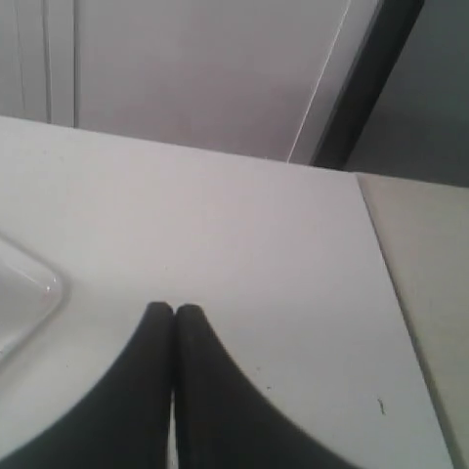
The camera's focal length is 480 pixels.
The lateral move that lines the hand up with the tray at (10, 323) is 5.9 inches left.
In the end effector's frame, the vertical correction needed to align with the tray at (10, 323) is 7.1 inches down.
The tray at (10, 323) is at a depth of 17.7 inches.
